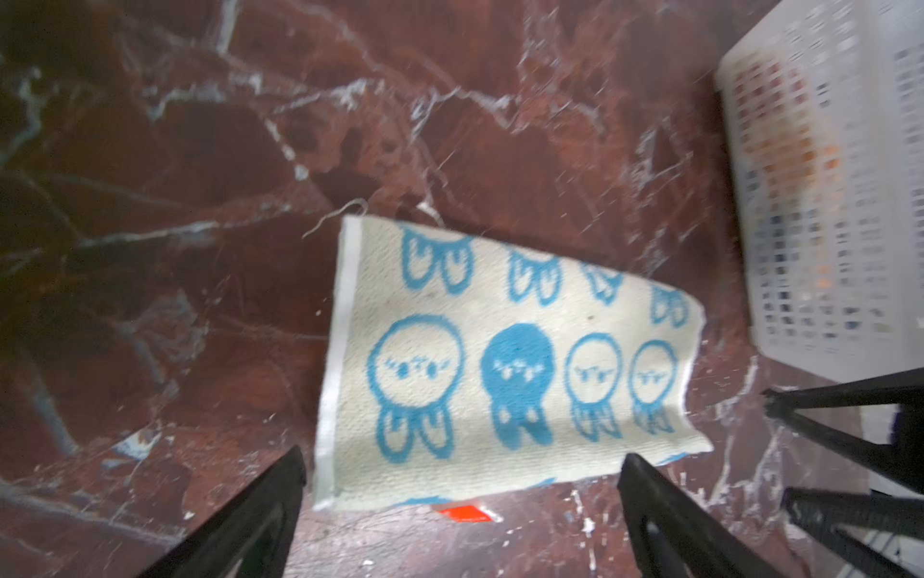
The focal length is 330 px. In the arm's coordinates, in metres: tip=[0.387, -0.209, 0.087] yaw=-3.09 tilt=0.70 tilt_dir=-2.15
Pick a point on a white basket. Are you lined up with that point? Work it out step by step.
White basket: pixel (832, 242)
Spot straight below the gripper: (397, 417)
Offset right in the picture ≈ 0.325 m
Offset up in the picture ≈ 0.095 m
Picture right, in the arm's axes = (cos(yaw), sin(yaw)) = (cos(-3.09), sin(-3.09)) = (-0.999, -0.052)
Picture up, in the arm's axes = (-sin(yaw), cos(yaw)) = (0.052, -0.999)
Move = offset right * picture right + offset up * picture up = 0.325 * (-0.999, -0.052) + 0.095 * (0.052, -0.999) = (-0.320, -0.112) m
Target = tip + move = (0.387, -0.209) + (-0.320, -0.112) = (0.067, -0.321) m
Length of the move = sqrt((-0.320)^2 + (-0.112)^2) = 0.339 m
Lined up (within 0.02 m)? 0.339 >= 0.02, so no
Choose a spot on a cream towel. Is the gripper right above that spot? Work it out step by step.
Cream towel: pixel (511, 360)
Spot straight below the gripper: (397, 417)
Offset right in the picture ≈ 0.066 m
Offset up in the picture ≈ 0.021 m
Picture right, in the arm's axes = (cos(yaw), sin(yaw)) = (cos(-3.09), sin(-3.09)) = (-0.999, -0.052)
Picture up, in the arm's axes = (-sin(yaw), cos(yaw)) = (0.052, -0.999)
Move = offset right * picture right + offset up * picture up = 0.066 * (-0.999, -0.052) + 0.021 * (0.052, -0.999) = (-0.065, -0.024) m
Target = tip + move = (0.387, -0.209) + (-0.065, -0.024) = (0.322, -0.233) m
Length of the move = sqrt((-0.065)^2 + (-0.024)^2) = 0.069 m
Lined up (within 0.02 m)? 0.069 >= 0.02, so no
